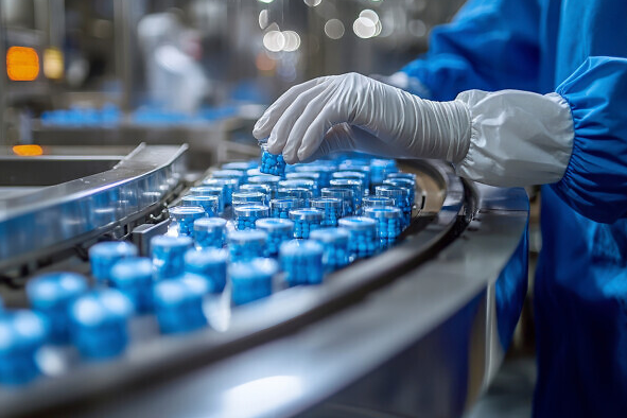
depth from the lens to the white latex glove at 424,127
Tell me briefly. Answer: Close to 752 millimeters.
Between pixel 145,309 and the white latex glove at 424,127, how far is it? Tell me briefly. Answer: Around 333 millimeters.
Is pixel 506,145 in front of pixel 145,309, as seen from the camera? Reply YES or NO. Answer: NO
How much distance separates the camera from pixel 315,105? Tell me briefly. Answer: About 727 millimeters.
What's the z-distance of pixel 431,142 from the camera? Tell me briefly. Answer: Around 760 millimeters.
